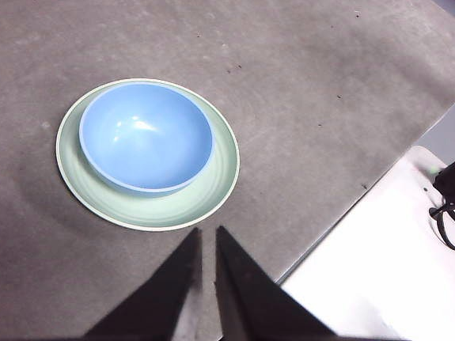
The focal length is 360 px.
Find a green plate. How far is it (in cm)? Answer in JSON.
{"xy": [180, 210], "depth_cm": 38.5}
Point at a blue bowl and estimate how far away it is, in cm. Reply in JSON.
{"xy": [145, 135], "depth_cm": 42.4}
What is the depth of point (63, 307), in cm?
31.3
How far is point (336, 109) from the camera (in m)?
0.55
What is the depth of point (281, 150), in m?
0.47
